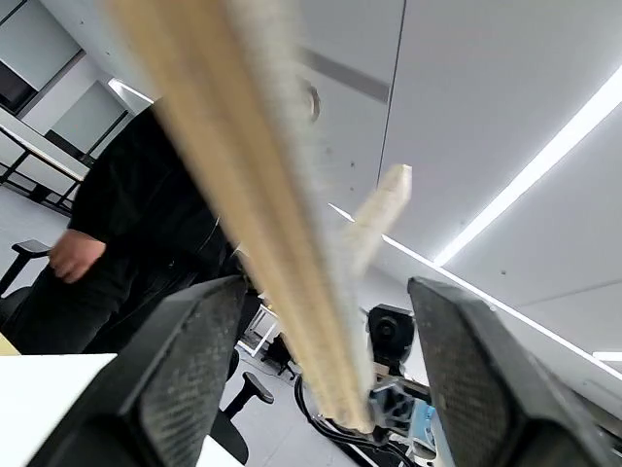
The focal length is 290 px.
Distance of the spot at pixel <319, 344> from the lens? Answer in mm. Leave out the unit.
112
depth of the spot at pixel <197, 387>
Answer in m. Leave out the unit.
0.071
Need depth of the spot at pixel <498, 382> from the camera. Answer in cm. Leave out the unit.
5.1
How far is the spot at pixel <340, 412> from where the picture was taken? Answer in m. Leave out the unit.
0.145
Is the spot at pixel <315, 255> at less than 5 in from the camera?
Yes.
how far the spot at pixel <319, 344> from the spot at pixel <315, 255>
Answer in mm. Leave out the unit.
41
